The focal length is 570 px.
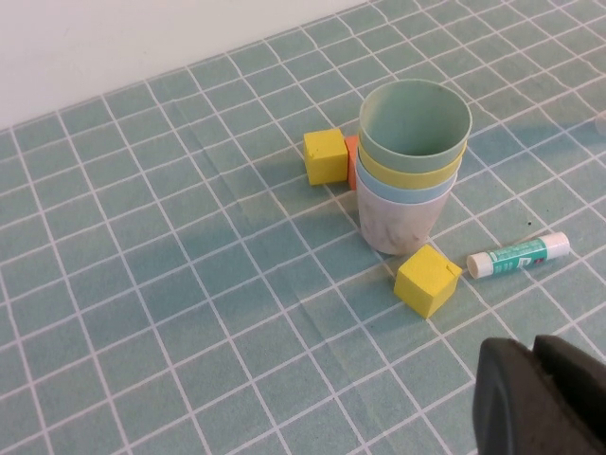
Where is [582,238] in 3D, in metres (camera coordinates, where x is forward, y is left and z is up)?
(0.493, -0.236, -0.003)

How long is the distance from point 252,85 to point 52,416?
37.6 centimetres

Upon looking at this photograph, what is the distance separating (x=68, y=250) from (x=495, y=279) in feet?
1.171

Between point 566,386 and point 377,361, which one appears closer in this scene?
point 566,386

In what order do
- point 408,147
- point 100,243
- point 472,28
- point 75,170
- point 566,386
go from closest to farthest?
point 566,386, point 408,147, point 100,243, point 75,170, point 472,28

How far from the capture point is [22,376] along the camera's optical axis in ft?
1.397

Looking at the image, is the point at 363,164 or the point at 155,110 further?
the point at 155,110

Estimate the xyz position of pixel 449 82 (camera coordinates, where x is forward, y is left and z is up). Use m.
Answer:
(0.616, -0.153, 0.162)

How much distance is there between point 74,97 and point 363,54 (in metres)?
0.313

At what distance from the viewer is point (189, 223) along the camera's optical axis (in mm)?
508

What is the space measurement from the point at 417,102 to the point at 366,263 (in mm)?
140

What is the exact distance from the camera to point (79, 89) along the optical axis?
1.966 feet

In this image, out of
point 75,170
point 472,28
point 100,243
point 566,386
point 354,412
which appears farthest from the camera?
point 472,28

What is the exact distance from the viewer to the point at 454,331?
17.43 inches

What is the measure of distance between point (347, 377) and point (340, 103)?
0.983 ft

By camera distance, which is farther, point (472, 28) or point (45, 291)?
point (472, 28)

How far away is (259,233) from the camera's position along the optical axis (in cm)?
50.0

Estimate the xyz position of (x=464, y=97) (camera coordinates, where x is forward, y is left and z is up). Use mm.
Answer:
(603, -166, 144)

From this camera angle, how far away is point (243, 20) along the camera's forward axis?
0.637 metres

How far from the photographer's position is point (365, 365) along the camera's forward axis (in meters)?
0.427

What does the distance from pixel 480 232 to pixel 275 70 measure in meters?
0.290

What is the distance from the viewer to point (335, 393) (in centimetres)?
41.4

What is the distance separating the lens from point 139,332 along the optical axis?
446mm
